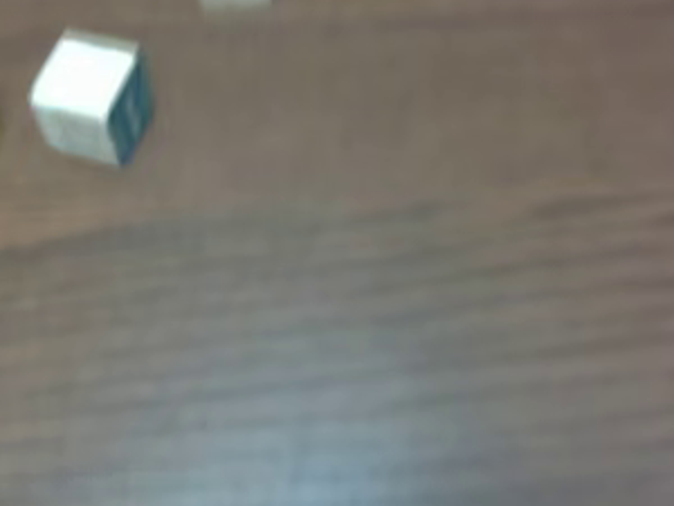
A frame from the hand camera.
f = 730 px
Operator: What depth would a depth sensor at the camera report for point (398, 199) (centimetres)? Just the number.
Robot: 26.6
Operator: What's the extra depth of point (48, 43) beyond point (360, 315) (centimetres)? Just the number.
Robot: 4.9
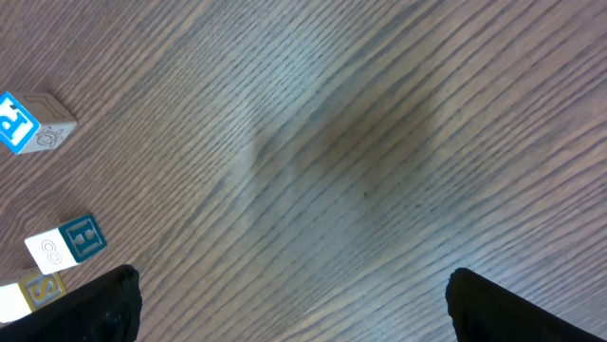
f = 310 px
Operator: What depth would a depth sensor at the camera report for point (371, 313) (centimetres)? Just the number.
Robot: 23.4
